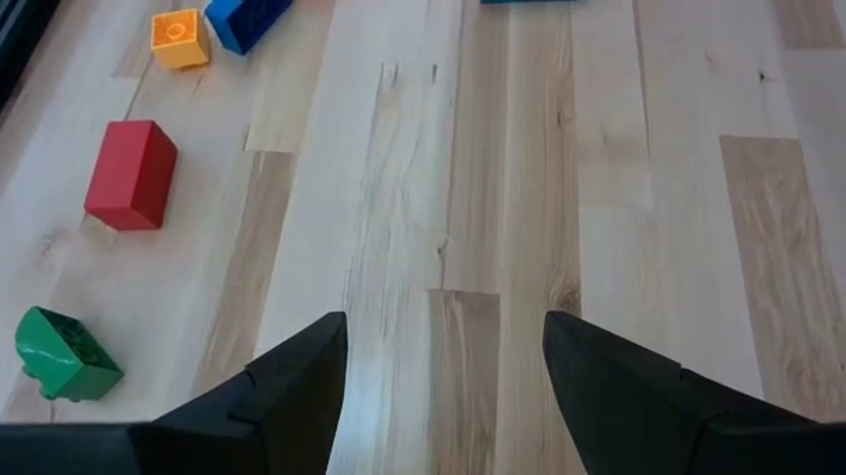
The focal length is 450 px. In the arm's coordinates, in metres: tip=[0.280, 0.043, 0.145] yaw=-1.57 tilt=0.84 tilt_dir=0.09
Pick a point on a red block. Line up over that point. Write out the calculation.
Red block: at (126, 197)
Where the gripper would land: (450, 418)
Gap right in the picture ~ -0.176 m
Gap up in the picture ~ 0.114 m
Picture right, in the arm's axes = (cos(yaw), sin(yaw)) = (cos(-1.57), sin(-1.57)) = (0.001, -1.000)
Picture up, in the arm's axes = (-sin(yaw), cos(yaw)) = (1.000, 0.001)
Move = gap right * picture right + gap up * picture up = -0.176 * (0.001, -1.000) + 0.114 * (1.000, 0.001) = (0.114, 0.176) m
Goal = tip + move = (0.280, 0.043) + (0.114, 0.176) = (0.394, 0.219) m
Distance to move = sqrt(0.114**2 + 0.176**2) = 0.210 m
Already lined up (within 0.02 m)? 0.210 >= 0.02, so no
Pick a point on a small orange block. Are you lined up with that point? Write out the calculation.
Small orange block: at (179, 39)
Where the gripper would land: (450, 418)
Gap right in the picture ~ -0.173 m
Gap up in the picture ~ 0.243 m
Picture right, in the arm's axes = (cos(yaw), sin(yaw)) = (cos(-1.57), sin(-1.57)) = (0.001, -1.000)
Picture up, in the arm's axes = (-sin(yaw), cos(yaw)) = (1.000, 0.001)
Move = gap right * picture right + gap up * picture up = -0.173 * (0.001, -1.000) + 0.243 * (1.000, 0.001) = (0.243, 0.173) m
Goal = tip + move = (0.280, 0.043) + (0.243, 0.173) = (0.523, 0.216) m
Distance to move = sqrt(0.243**2 + 0.173**2) = 0.298 m
Lined up (within 0.02 m)? 0.298 >= 0.02, so no
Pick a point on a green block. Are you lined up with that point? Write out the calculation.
Green block: at (77, 372)
Where the gripper would land: (450, 418)
Gap right in the picture ~ -0.179 m
Gap up in the picture ~ 0.018 m
Picture right, in the arm's axes = (cos(yaw), sin(yaw)) = (cos(-1.57), sin(-1.57)) = (0.001, -1.000)
Picture up, in the arm's axes = (-sin(yaw), cos(yaw)) = (1.000, 0.001)
Move = gap right * picture right + gap up * picture up = -0.179 * (0.001, -1.000) + 0.018 * (1.000, 0.001) = (0.018, 0.179) m
Goal = tip + move = (0.280, 0.043) + (0.018, 0.179) = (0.298, 0.222) m
Distance to move = sqrt(0.018**2 + 0.179**2) = 0.180 m
Lined up (within 0.02 m)? 0.180 >= 0.02, so no
